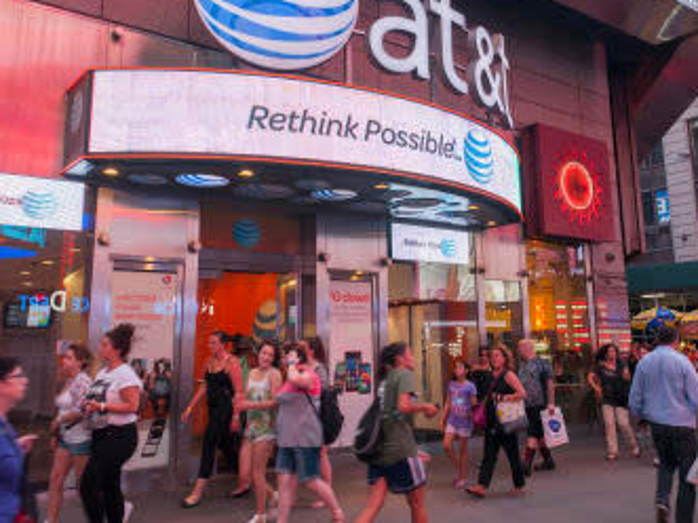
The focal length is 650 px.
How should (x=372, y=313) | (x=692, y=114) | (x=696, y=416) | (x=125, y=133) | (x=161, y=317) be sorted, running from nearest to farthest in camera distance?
(x=696, y=416), (x=125, y=133), (x=161, y=317), (x=372, y=313), (x=692, y=114)

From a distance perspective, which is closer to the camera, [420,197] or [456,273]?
[420,197]

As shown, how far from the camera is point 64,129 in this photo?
8401mm

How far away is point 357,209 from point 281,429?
5.39 meters

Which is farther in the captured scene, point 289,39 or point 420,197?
point 420,197

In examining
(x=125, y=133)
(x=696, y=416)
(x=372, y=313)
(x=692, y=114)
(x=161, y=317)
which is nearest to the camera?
(x=696, y=416)

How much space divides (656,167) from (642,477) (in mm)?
30599

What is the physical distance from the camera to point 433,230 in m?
12.1

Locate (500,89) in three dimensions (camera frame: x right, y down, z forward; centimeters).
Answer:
(270, -305, 1131)

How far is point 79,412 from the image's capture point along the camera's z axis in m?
6.12

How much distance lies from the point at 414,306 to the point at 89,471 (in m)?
7.36

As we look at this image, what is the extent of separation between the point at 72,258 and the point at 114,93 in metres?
2.27

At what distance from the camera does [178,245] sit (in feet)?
30.6

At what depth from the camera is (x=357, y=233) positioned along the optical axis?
36.8ft

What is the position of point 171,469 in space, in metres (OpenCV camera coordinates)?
(-2.28, 2.69, 8.73)

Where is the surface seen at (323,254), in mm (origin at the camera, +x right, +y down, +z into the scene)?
(-397, -126, 10763)

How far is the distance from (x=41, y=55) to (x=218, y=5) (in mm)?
2328

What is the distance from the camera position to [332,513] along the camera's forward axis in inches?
258

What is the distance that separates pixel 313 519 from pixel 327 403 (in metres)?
1.34

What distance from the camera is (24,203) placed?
8.07m

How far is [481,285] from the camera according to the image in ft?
41.5

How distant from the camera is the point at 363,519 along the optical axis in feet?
15.7
